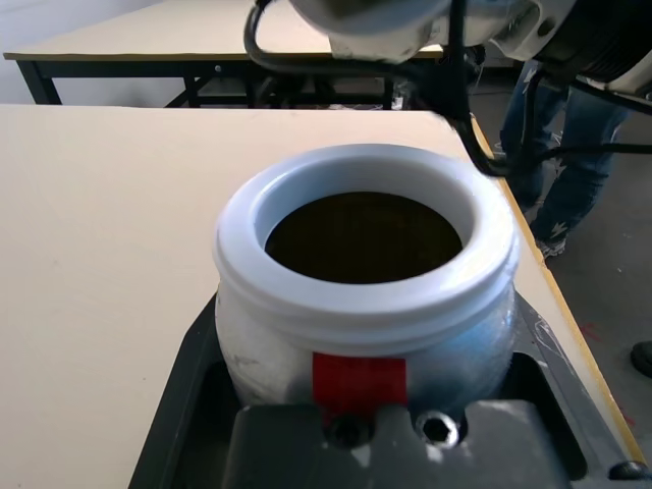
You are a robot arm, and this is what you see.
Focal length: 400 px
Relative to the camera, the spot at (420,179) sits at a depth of 3 in.
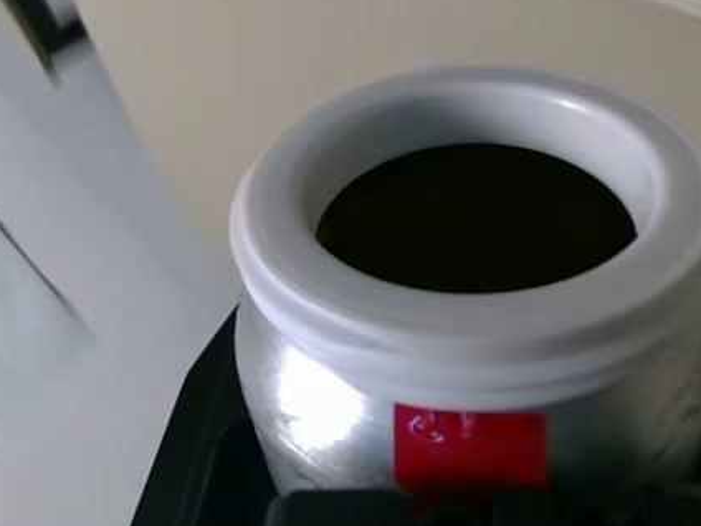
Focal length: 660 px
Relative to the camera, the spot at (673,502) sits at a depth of 2 in.
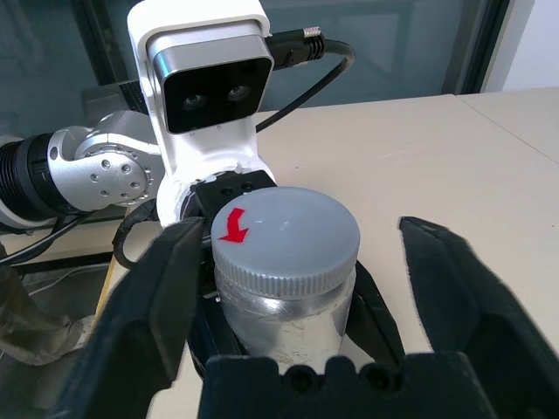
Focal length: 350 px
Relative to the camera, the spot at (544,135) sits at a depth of 21 in.
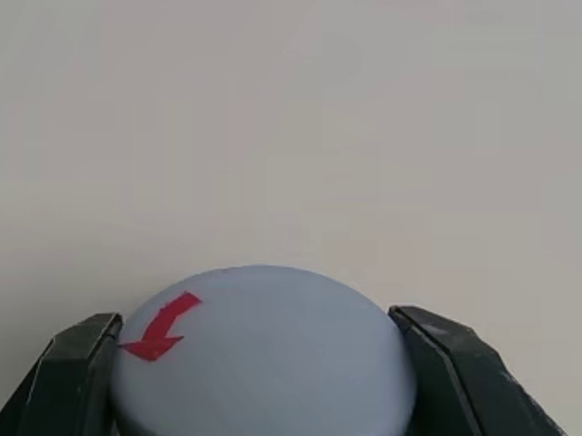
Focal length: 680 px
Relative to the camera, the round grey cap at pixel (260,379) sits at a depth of 4 in.
